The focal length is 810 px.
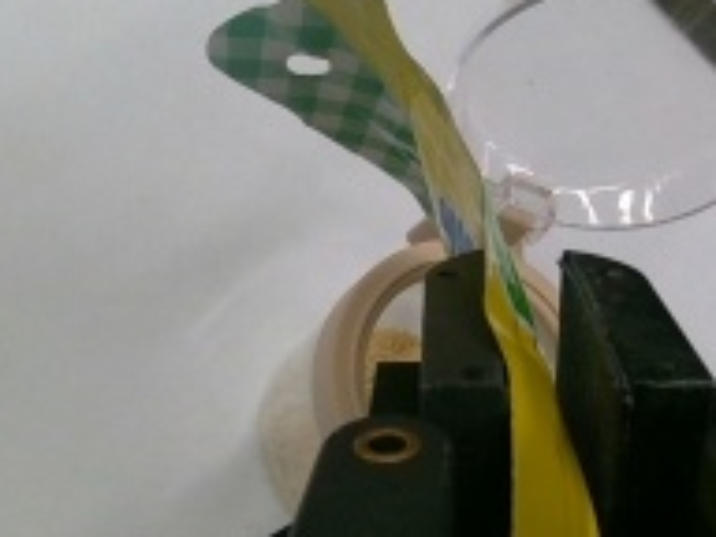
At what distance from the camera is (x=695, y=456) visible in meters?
0.076

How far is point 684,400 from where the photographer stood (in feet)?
0.247

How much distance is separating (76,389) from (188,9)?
0.512 ft

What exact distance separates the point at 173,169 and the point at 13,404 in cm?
9.9

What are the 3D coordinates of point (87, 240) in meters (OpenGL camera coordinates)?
(-0.091, 0.009, -0.288)

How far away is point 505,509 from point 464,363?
0.016 m

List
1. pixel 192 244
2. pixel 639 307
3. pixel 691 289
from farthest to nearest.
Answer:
pixel 691 289
pixel 192 244
pixel 639 307

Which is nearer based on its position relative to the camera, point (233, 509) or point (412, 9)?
point (233, 509)

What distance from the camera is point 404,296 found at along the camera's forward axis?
22.2cm

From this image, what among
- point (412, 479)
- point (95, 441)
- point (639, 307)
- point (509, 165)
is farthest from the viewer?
point (95, 441)

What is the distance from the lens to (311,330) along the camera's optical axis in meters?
0.302

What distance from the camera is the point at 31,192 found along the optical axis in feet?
0.945

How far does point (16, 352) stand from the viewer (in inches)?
10.59

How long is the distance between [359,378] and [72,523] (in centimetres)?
11.6

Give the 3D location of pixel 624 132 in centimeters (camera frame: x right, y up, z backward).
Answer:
(7.0, 3.6, -20.6)

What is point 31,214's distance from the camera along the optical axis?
0.936 feet

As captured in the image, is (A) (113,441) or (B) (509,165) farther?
(A) (113,441)

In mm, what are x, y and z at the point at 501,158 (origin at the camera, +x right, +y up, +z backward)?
(39, 29, -214)

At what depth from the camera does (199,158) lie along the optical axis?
0.311 metres

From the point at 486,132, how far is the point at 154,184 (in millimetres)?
141

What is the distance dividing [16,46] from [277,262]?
4.70 inches

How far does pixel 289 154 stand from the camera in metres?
0.323

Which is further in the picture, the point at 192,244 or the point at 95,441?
the point at 192,244
